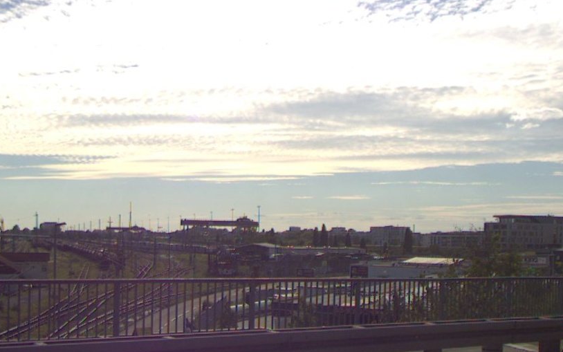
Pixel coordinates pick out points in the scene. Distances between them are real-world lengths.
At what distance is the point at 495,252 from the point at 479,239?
3.57ft

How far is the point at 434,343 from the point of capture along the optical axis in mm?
8715

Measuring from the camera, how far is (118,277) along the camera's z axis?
903cm

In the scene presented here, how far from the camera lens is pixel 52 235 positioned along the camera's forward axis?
45407 millimetres

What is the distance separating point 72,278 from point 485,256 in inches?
809

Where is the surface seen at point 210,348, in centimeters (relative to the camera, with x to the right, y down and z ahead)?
(-69, 161, 651)

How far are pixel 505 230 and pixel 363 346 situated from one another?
19.4 metres

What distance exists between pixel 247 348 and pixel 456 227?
71.1 feet

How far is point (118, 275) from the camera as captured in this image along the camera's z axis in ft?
29.7

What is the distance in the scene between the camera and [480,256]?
87.0 ft

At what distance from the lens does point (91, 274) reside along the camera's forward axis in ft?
29.2

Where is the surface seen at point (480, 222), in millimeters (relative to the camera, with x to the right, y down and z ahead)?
(7013, 1670, 25747)

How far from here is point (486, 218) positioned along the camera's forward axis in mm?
26877

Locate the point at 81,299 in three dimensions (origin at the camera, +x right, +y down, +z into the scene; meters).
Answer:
(-2.67, 1.56, 8.72)

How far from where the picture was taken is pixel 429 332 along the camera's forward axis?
869 centimetres

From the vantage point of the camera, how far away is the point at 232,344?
6.67m
